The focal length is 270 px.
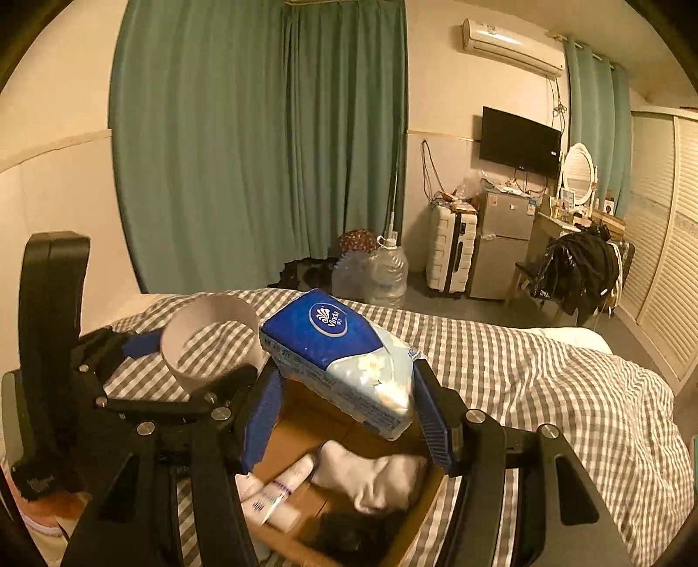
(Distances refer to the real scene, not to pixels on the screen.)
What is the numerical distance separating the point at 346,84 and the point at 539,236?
180.1cm

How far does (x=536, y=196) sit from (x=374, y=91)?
1.446m

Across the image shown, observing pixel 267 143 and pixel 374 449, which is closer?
pixel 374 449

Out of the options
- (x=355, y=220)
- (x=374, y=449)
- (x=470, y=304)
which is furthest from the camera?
(x=355, y=220)

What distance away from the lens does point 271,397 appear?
0.301 feet

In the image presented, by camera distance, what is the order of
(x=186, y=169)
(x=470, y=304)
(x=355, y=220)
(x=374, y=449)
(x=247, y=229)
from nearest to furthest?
(x=374, y=449) < (x=186, y=169) < (x=247, y=229) < (x=470, y=304) < (x=355, y=220)

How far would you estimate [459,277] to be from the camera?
5.588 feet

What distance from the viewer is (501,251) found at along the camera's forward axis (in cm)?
156.2

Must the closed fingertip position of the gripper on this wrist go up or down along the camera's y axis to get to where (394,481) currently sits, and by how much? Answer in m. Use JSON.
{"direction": "down", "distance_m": 0.144}

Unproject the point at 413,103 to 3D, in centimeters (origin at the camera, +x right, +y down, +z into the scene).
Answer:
(46.8, -136.6, 156.3)

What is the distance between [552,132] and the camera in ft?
4.346

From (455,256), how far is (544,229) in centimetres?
75.3

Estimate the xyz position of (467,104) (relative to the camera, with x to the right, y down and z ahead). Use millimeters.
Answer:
(856, -1350, 1462)

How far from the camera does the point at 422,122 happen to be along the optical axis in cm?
161.9

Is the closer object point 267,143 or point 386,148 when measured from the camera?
point 267,143

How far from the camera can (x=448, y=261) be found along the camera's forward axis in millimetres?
1659

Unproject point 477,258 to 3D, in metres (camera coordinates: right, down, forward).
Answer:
(0.844, -0.216, 1.620)

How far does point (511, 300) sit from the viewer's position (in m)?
1.516

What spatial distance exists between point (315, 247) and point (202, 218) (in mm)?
1267

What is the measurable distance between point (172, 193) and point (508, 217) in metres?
1.826

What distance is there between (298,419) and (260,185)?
1522mm

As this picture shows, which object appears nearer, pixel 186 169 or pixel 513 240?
pixel 186 169

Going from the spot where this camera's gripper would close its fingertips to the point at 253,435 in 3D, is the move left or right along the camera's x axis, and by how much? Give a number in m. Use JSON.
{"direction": "left", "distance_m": 0.031}

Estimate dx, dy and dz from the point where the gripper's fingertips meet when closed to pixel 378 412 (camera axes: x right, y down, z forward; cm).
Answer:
(1.0, 1.0, -3.4)

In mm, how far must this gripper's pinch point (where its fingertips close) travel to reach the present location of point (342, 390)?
32

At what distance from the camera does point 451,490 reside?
0.220 metres

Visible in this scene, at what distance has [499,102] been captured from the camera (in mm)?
1377
